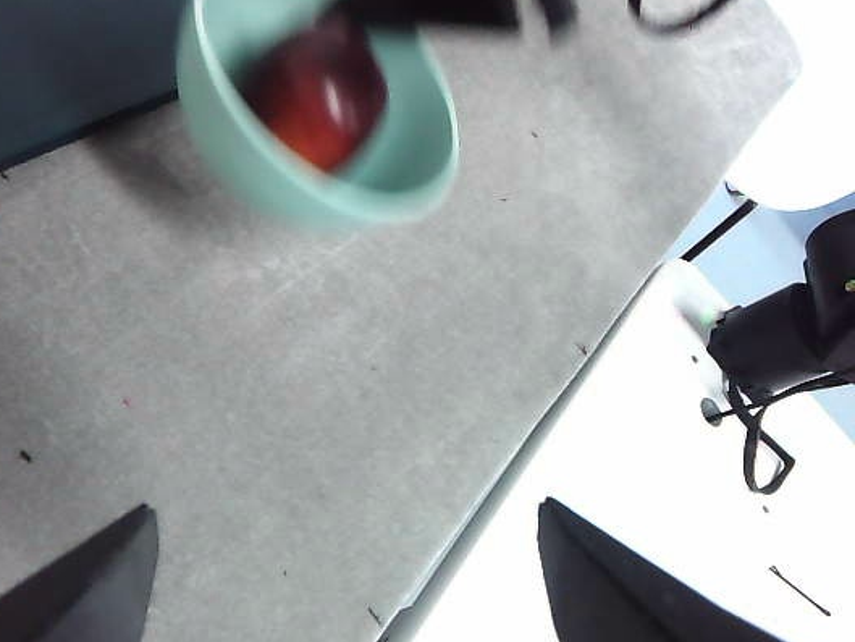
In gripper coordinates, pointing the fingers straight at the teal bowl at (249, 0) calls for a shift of 1.7 in to the left and 3.9 in up.
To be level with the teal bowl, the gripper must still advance 9.6 in.
